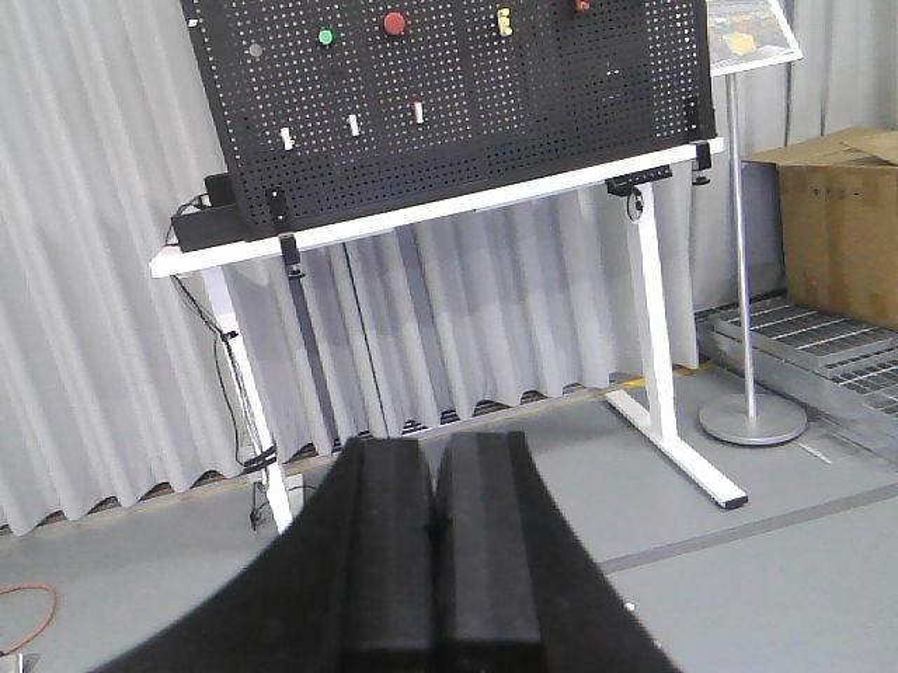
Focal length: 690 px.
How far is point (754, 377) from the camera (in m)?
2.138
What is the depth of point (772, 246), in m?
2.490
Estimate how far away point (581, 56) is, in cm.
136.3
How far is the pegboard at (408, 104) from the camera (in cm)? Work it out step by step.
Physical size ~ 98.2 cm
Edge pixels: (214, 120), (709, 80)
Size in the image = sqrt((709 - 214)**2 + (120 - 80)**2) = 497 px
Depth = focal length * physical size / size in the image = 690 * 98.2 / 497 = 136.3 cm
